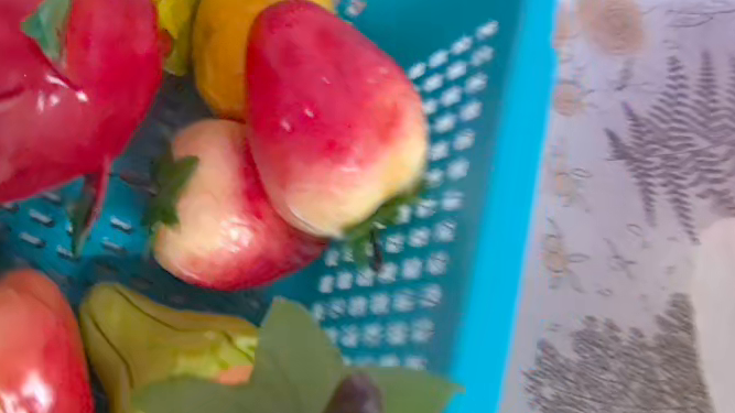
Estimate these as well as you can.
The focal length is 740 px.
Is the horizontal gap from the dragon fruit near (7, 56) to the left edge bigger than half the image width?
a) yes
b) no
b
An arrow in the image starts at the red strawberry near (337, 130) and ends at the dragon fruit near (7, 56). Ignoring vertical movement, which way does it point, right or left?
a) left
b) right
a
